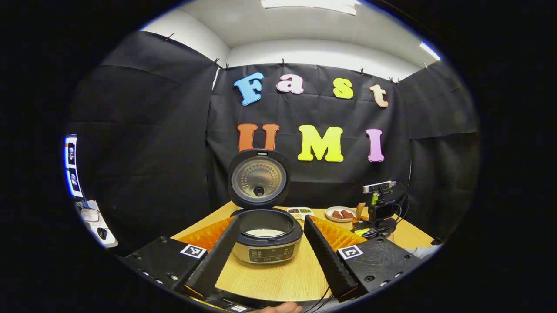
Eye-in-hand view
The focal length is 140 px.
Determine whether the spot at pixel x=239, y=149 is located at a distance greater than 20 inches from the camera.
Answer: Yes.
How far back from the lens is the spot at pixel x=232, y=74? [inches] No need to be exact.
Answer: Seen from the camera, the spot at pixel x=232, y=74 lies at a depth of 40 inches.
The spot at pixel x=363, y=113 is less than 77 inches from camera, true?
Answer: Yes.
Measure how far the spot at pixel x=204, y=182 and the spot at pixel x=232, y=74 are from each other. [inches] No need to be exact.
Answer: The distance separating the spot at pixel x=204, y=182 and the spot at pixel x=232, y=74 is roughly 42 inches.
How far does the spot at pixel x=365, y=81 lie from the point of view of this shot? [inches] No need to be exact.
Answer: The spot at pixel x=365, y=81 sits 34 inches from the camera.
